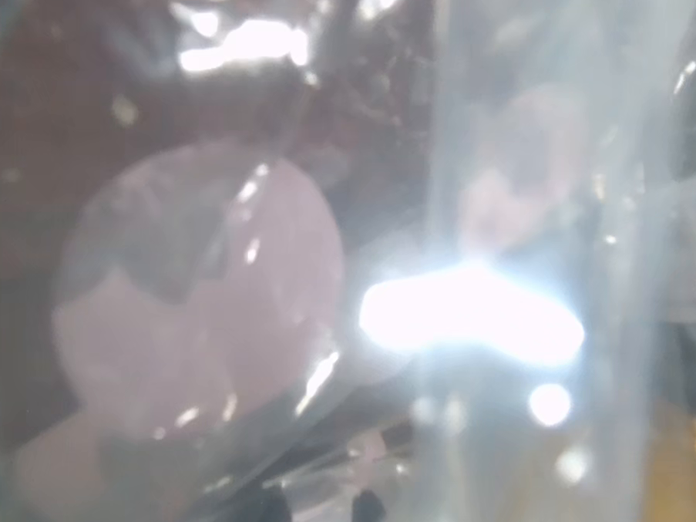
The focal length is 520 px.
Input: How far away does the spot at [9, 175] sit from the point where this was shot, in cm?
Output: 4.9
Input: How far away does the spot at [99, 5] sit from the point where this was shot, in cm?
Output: 4.6
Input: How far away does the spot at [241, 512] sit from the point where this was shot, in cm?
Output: 9.4
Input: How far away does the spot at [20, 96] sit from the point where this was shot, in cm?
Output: 4.6
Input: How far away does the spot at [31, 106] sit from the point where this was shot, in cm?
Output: 4.7
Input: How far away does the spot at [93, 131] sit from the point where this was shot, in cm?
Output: 5.1
